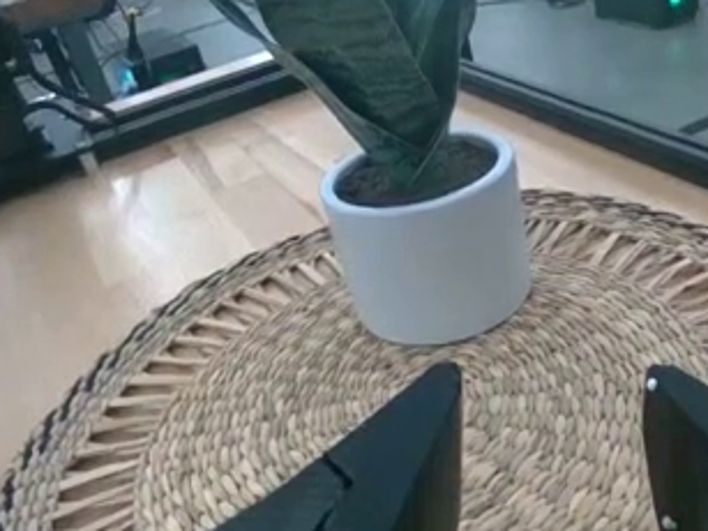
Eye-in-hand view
What's the camera depth reading for the point at 19,47? Give it in millimeters. Roughly is fine.
=> 669
How far from the point at 407,42 is the point at 107,128? Give it in millimeters. Roughly is fine.
=> 513
the point at 310,504 or the point at 107,128 nearer to camera
=> point at 310,504
